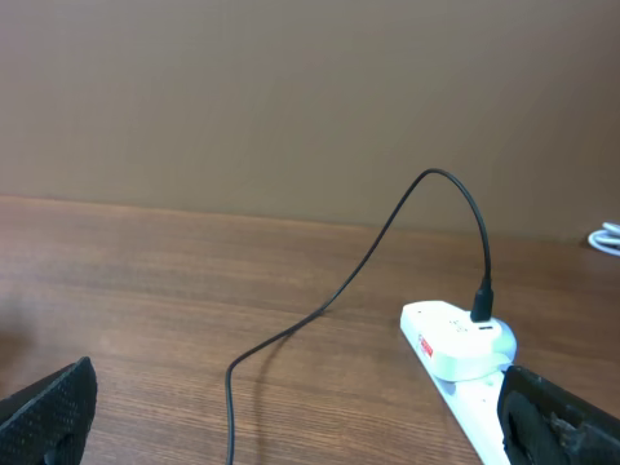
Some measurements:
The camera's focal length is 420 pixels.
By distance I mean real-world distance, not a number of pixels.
distance the spot at pixel (304, 432) and the spot at pixel (80, 39)
Roughly is fine. Approx. 0.58 m.
Judging from the image, how far is the spot at pixel (154, 159) from the spot at pixel (213, 122)? Roughly is fine. Approx. 0.12 m.
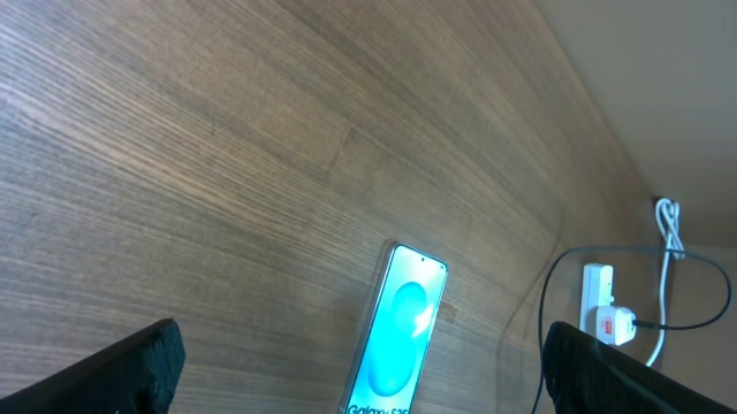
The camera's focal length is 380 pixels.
distance the spot at pixel (272, 275) and the spot at pixel (347, 228)
Roughly is fine. Approx. 0.07 m.
Judging from the image, how far is the spot at pixel (704, 186) from the spot at pixel (249, 152)? Roughly is fine. Approx. 0.81 m.
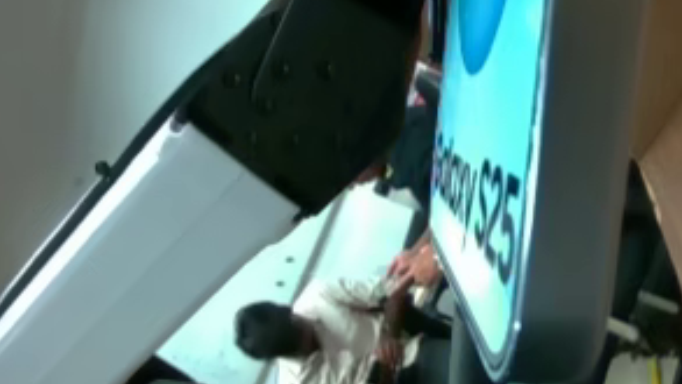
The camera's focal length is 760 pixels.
distance the spot at pixel (24, 215) and the spot at pixel (115, 285)
Roughly is fine. Approx. 3.05 m.
Judging from the image, how far is the spot at pixel (371, 224) from the spot at pixel (173, 215)? Roughly is fine. Approx. 2.67 m.
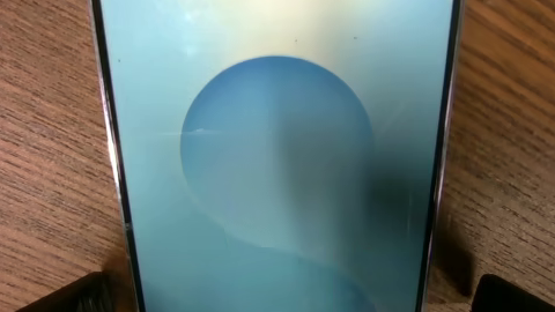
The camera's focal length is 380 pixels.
distance the spot at pixel (413, 295) and the spot at pixel (69, 154)
Roughly is fine. Approx. 0.09 m.
Judging from the image, how far is the spot at pixel (534, 177) from the spot at pixel (512, 98)? Roughly is fine. Approx. 0.02 m.
